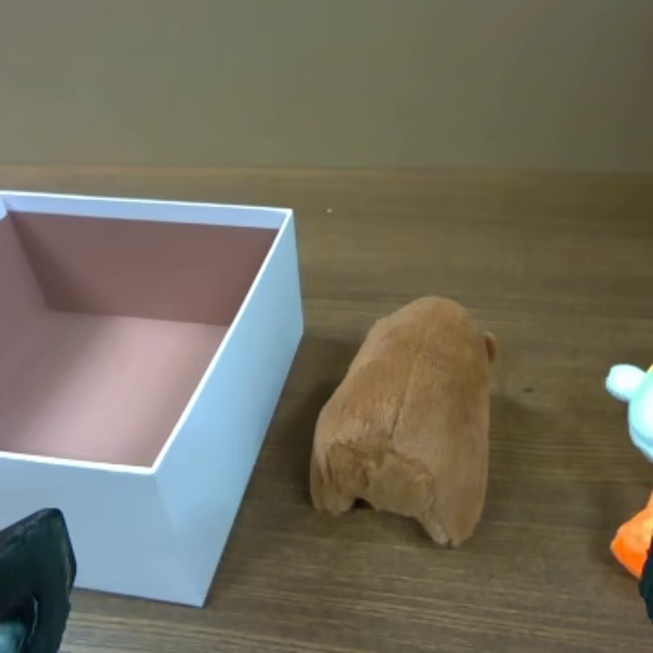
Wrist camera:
1. Project the fingertip-to-brown plush at 407,421 vector onto the approach axis: how long is it in metres?
0.132
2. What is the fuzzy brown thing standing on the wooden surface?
A plush animal toy
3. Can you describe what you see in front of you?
An open white box with a pinkish interior sits on a wooden surface beside a brown plush animal seen from behind, with part of a colorful object at the right edge and dark gripper tips at the lower edges.
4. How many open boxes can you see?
One
